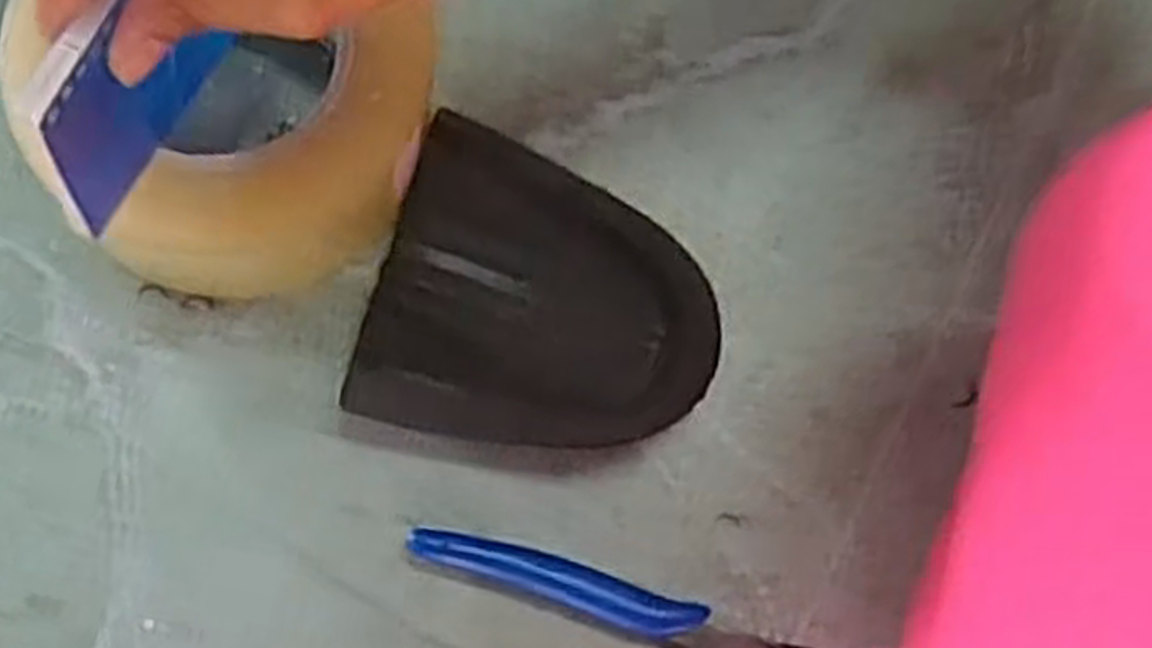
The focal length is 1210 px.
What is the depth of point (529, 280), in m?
0.362
